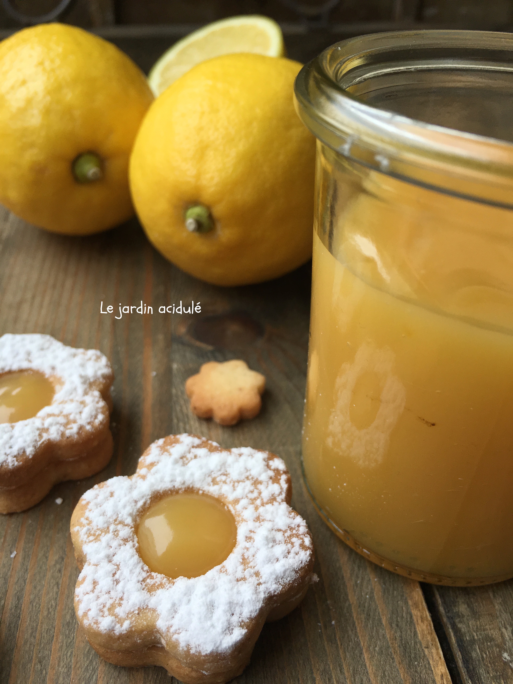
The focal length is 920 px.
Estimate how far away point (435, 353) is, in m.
0.183
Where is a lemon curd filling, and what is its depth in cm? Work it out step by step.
Pixel: (186, 535)
Opposite edges: (139, 547), (234, 522)
Apparent span = sqrt((234 - 139)^2 + (547 - 522)^2) = 98 px
True span ≈ 2.2 cm
Distance from the camera = focal length * true span / apparent span = 920 * 2.2 / 98 = 20.7 cm
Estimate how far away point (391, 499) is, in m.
0.205
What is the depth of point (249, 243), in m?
0.254
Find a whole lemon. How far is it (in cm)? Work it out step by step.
Pixel: (226, 172)
Opposite edges: (226, 55), (228, 283)
Apparent span = sqrt((228 - 226)^2 + (283 - 55)^2) = 228 px
True span ≈ 6.2 cm
Distance from the camera = focal length * true span / apparent span = 920 * 6.2 / 228 = 25.0 cm
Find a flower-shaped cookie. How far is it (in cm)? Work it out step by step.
Pixel: (226, 392)
Opposite edges: (187, 392), (263, 391)
Apparent span = sqrt((263 - 187)^2 + (392 - 391)^2) = 76 px
True span ≈ 2.0 cm
Distance from the camera = focal length * true span / apparent span = 920 * 2.0 / 76 = 24.2 cm
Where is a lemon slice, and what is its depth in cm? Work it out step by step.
Pixel: (216, 46)
Opposite edges: (149, 73), (278, 25)
Apparent span = sqrt((278 - 149)^2 + (73 - 25)^2) = 138 px
True span ≈ 4.8 cm
Distance from the camera = focal length * true span / apparent span = 920 * 4.8 / 138 = 32.0 cm
